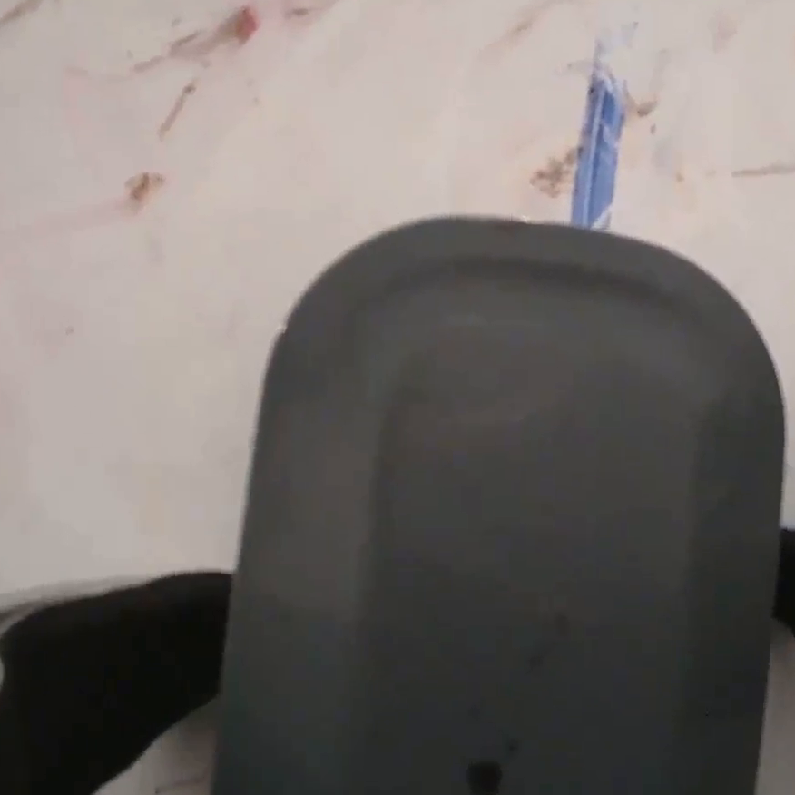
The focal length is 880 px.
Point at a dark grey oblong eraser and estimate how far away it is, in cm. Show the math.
Location: (505, 575)
Edges: (219, 705), (756, 756)
Size in pixels = √((756 - 219)² + (756 - 705)²) = 539 px
True size ≈ 5.6 cm
Depth = focal length × true size / size in pixels = 880 × 5.6 / 539 = 9.1 cm
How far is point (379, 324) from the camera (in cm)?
9.0
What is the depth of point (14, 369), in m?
0.107
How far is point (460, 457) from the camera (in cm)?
8.9
